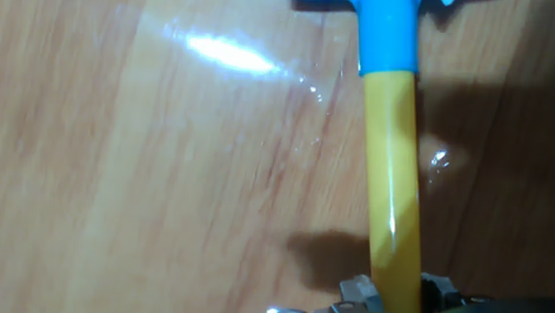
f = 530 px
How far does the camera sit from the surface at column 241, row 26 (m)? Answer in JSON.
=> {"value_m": 0.263}
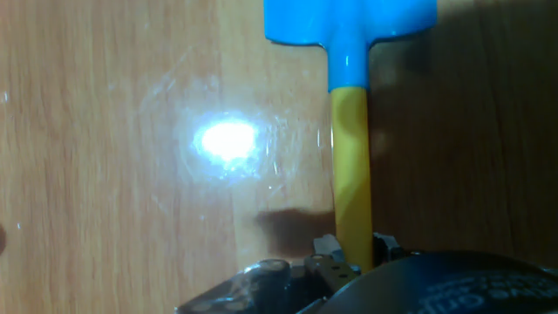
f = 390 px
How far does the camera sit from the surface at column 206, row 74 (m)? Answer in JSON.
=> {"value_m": 0.250}
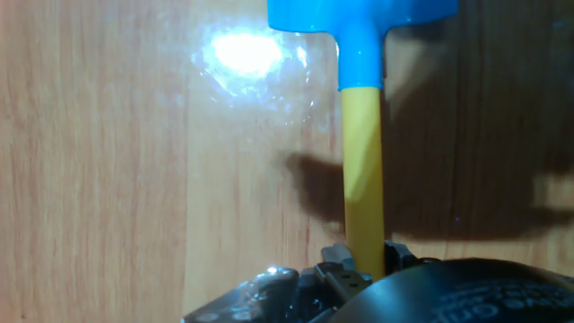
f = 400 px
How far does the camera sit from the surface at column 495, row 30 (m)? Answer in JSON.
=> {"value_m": 0.235}
